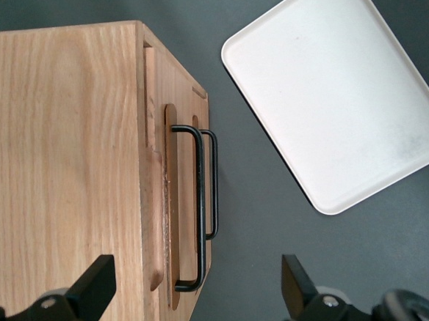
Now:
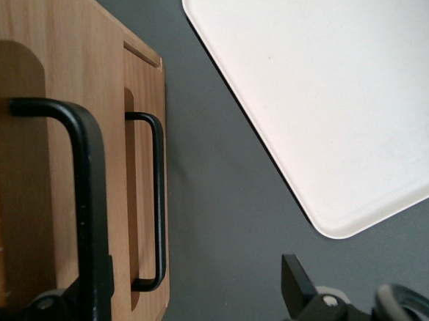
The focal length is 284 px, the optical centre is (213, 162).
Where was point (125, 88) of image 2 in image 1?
[194, 115]
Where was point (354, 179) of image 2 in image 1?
[340, 173]
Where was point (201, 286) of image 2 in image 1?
[234, 252]
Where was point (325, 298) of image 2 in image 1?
on the gripper
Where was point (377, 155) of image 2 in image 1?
[356, 156]
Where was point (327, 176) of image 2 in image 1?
[322, 171]
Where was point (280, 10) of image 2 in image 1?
[286, 60]
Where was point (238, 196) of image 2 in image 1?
[260, 186]
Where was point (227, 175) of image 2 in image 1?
[252, 171]
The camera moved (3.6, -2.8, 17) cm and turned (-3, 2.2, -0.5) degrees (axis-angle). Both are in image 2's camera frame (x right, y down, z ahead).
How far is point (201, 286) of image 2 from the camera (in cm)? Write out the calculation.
In image 1: (234, 252)
Lens distortion: small
With the camera's turn undone = (234, 252) rotated by (3, -2.2, 0.5) degrees = (222, 236)
Parallax in y = 236 - 286 = -50 px
Pixels from centre = 236 - 162 = 74 px
Depth = (focal length · move down - pixels from centre · move ahead) / parallax = (284 · (-2.8) - 74 · 17) / (-50) = (-795.2 - 1258) / (-50) = -2053.2 / (-50) = 41.1 cm
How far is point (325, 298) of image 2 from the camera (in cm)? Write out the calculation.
In image 1: it moves with the camera, so can't triangulate
Depth by eye ≈ 9.6 cm
